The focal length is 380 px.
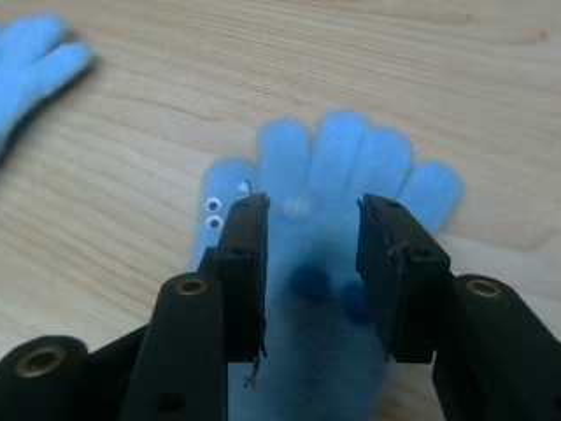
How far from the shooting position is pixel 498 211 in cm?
13.7

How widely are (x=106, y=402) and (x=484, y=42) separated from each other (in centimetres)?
19.4

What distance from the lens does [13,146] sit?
0.158 m

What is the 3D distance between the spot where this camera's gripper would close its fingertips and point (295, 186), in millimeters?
28

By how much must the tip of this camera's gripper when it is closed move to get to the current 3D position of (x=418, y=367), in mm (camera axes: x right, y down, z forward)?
(35, 40, 5)

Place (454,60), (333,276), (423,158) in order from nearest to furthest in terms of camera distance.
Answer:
(333,276)
(423,158)
(454,60)

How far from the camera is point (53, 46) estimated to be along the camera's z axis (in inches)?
6.69

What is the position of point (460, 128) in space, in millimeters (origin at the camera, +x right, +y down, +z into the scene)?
(72, -33, 152)

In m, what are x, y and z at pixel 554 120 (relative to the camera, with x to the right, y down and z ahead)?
(0.109, -0.036, 0.152)

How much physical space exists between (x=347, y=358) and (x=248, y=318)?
56 mm

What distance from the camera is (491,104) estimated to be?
0.513 feet

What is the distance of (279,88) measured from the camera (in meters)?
0.164

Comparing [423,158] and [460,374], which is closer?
[460,374]

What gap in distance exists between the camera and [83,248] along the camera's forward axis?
13.8 centimetres

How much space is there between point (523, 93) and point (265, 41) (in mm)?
113

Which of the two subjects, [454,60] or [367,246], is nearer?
[367,246]

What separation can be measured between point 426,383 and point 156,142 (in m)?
0.131

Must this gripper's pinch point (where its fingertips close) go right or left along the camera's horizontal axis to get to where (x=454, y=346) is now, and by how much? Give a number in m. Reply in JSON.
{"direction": "right", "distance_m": 0.023}

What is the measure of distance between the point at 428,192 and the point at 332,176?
0.035 meters

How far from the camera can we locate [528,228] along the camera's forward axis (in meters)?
0.134

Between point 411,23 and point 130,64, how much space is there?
0.132 m

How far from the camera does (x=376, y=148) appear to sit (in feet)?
0.464

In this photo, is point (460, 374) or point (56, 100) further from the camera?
point (56, 100)

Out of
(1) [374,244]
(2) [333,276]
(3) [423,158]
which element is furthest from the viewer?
(3) [423,158]

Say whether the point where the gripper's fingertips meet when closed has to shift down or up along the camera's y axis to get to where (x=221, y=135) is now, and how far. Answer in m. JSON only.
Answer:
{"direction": "up", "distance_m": 0.039}

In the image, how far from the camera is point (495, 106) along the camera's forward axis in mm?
156

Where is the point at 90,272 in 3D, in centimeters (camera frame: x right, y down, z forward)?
(-6.8, 2.2, 13.4)
